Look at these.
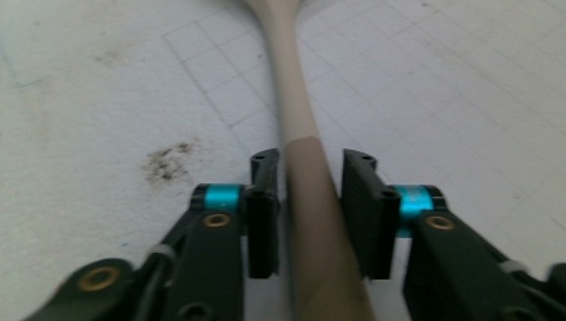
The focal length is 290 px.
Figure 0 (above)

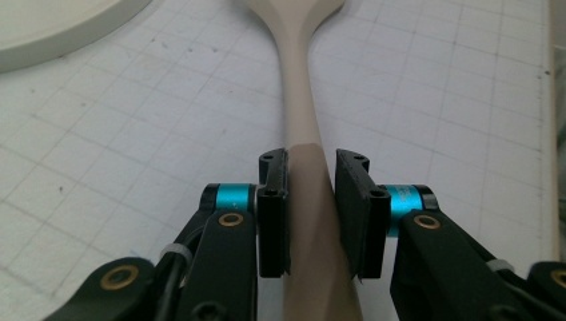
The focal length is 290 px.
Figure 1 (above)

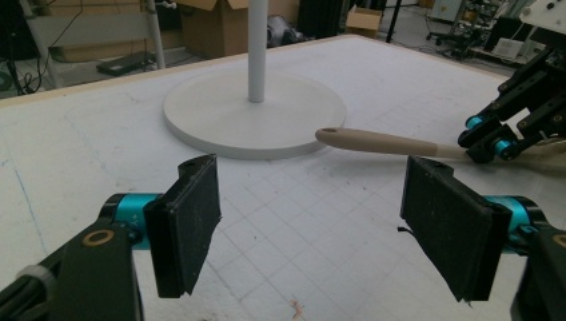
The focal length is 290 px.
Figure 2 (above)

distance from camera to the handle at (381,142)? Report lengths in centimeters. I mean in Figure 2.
25.7
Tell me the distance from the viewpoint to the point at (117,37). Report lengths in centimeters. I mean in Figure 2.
168.8
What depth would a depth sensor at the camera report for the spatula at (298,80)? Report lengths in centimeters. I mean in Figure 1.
14.6
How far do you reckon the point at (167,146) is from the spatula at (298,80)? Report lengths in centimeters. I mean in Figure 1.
7.1
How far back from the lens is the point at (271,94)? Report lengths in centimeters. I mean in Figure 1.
15.1
